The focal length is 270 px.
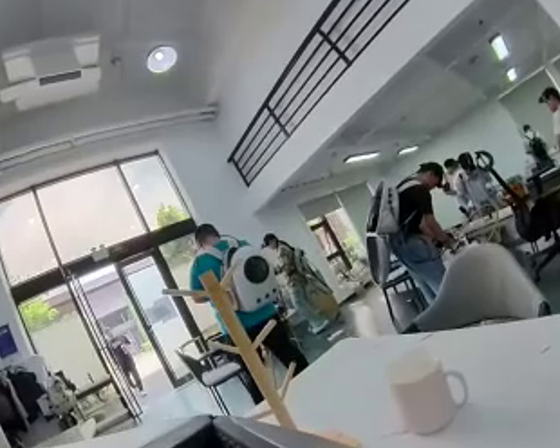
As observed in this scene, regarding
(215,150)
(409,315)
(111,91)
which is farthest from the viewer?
(215,150)

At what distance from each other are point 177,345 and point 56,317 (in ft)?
6.660

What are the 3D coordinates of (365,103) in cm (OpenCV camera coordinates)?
(109.4, -151.4, 347.2)

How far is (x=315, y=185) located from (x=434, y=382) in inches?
235.73

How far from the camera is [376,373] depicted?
1.725 feet

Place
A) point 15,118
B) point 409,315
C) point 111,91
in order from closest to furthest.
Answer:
point 409,315
point 15,118
point 111,91

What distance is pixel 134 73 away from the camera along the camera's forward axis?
13.937ft

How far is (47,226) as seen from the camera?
349.2cm

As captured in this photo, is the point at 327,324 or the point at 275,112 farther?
the point at 275,112

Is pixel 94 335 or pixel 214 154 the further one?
pixel 214 154

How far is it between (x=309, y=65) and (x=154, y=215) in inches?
137.04

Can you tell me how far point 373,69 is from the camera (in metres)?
3.251

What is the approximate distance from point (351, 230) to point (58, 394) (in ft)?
21.331

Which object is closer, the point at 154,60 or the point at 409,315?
the point at 409,315

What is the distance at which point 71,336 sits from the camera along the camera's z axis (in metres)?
3.051

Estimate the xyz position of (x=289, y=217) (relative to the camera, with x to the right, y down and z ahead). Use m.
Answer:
(0.213, -0.139, 5.903)

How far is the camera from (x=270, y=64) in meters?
4.240

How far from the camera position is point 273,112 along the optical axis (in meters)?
4.525

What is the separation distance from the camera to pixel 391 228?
1.731 m

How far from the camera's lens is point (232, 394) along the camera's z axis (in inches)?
101.59

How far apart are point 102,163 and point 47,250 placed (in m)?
1.869

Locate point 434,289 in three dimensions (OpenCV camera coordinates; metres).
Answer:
(1.085, 0.408, 1.809)

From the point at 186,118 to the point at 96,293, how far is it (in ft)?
12.378
